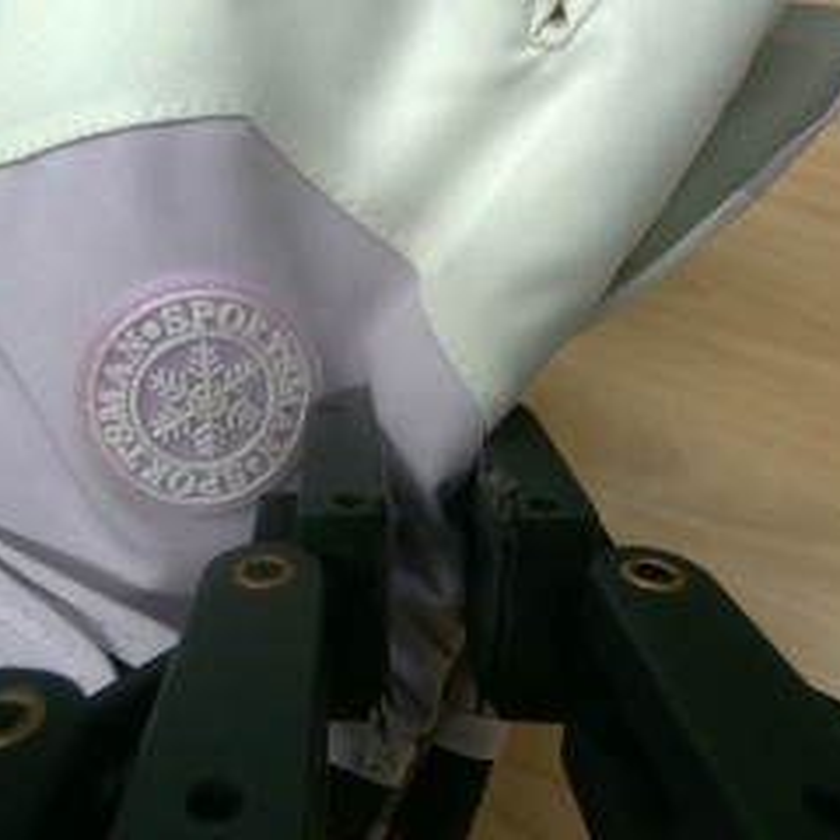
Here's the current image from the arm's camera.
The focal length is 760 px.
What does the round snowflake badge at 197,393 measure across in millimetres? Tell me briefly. I'd estimate 26 millimeters.
